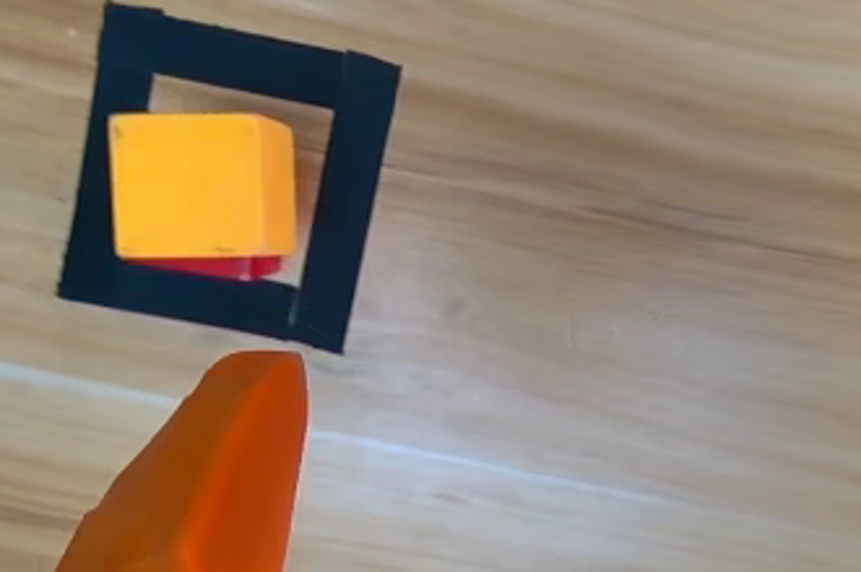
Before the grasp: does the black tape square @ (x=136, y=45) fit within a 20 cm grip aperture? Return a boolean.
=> True
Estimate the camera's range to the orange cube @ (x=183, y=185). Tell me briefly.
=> Looks like 27.4 cm.
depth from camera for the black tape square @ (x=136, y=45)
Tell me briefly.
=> 34.6 cm, roughly.
